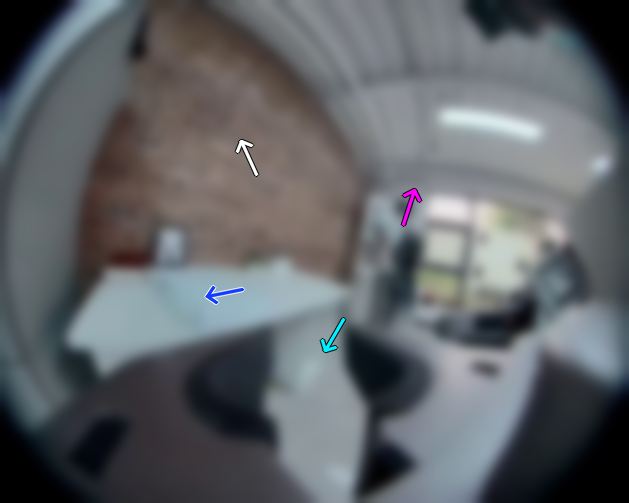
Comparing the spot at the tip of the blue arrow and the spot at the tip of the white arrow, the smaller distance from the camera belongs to the spot at the tip of the blue arrow.
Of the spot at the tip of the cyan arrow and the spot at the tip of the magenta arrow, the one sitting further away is the spot at the tip of the magenta arrow.
